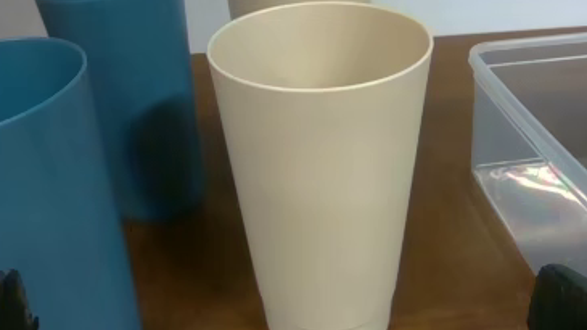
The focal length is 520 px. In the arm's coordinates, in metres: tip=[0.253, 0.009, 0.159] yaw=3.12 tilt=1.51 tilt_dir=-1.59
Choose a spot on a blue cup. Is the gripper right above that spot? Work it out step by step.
Blue cup: at (111, 2)
Going straight down, the gripper lands: below the picture
Gap right in the picture ≈ -0.096 m
Gap up in the picture ≈ 0.208 m
Picture right, in the arm's axes = (cos(yaw), sin(yaw)) = (cos(3.12), sin(3.12)) = (-1.000, 0.022)
Picture up, in the arm's axes = (-sin(yaw), cos(yaw)) = (-0.022, -1.000)
Move = gap right × picture right + gap up × picture up = -0.096 × (-1.000, 0.022) + 0.208 × (-0.022, -1.000) = (0.091, -0.210) m
New position = tip + move = (0.253, 0.009) + (0.091, -0.210) = (0.344, -0.201) m
Length of the move = √(0.091² + (-0.210)²) = 0.229 m
Lined up (within 0.02 m)? 0.229 ≥ 0.02, so no
